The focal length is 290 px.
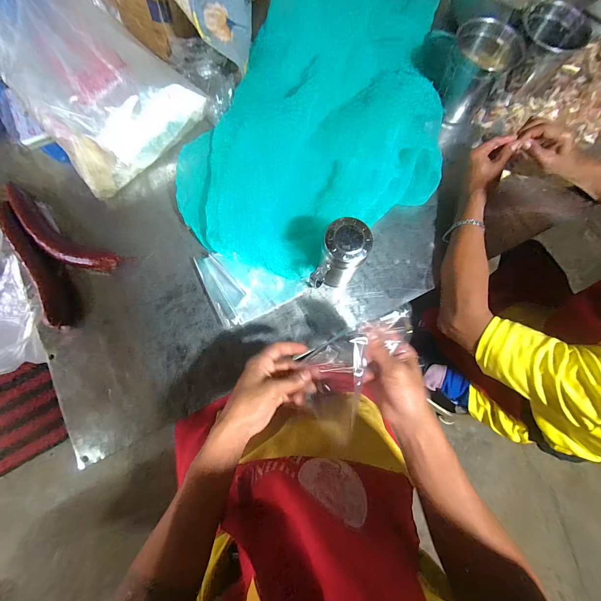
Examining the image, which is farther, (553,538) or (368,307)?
(553,538)

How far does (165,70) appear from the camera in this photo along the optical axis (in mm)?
555

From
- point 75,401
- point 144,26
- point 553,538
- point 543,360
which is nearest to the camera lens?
point 543,360

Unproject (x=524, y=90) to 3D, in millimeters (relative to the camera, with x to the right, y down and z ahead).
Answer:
(495, -465, 634)

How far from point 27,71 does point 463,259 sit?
849mm

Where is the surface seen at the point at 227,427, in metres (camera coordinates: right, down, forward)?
(-0.089, 0.154, 0.347)

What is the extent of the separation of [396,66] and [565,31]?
32.3 centimetres

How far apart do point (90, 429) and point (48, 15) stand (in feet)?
2.267

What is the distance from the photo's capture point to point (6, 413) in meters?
1.184

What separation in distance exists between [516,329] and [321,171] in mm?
447

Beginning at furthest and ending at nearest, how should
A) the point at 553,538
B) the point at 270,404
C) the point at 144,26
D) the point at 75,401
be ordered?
the point at 553,538, the point at 144,26, the point at 75,401, the point at 270,404

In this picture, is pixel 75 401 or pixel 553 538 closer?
pixel 75 401

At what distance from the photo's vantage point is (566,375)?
1.407ft

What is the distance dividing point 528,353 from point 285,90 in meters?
0.681

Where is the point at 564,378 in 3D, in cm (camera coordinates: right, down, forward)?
(39.5, 11.7, 42.9)

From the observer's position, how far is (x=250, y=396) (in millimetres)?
362

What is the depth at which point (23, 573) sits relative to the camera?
1051 mm

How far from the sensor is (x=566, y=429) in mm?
596

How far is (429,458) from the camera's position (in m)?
0.350

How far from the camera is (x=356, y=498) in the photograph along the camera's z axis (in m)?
0.368

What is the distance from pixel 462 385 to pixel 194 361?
703 millimetres

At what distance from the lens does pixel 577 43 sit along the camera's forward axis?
1.877 ft

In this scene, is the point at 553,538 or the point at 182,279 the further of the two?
the point at 553,538
